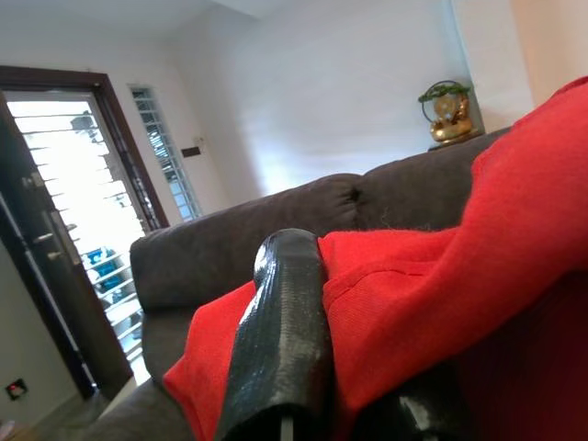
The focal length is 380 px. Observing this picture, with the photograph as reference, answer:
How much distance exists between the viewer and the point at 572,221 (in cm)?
7.1

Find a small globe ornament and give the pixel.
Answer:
[447,108]

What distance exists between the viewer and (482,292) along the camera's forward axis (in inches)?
2.72

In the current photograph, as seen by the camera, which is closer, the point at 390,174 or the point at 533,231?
the point at 533,231

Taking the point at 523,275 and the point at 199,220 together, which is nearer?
the point at 523,275

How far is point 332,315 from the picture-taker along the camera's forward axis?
60mm

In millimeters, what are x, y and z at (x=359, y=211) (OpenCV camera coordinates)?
(122, -11, 714)

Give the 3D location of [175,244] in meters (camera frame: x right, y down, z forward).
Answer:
(-0.289, 0.067, 0.896)

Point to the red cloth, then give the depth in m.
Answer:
(477, 247), 0.072 m

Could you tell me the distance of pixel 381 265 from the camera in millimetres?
65

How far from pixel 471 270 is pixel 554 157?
0.032 m

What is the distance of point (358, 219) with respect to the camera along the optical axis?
713mm

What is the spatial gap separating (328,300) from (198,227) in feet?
2.800

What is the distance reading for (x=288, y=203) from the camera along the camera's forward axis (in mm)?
784

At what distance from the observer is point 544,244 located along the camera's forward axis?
0.234ft

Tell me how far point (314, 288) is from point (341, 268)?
0.013 metres

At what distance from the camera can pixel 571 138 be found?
78 mm

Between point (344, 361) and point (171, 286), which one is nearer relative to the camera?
point (344, 361)

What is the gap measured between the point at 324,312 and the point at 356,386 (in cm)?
1.2
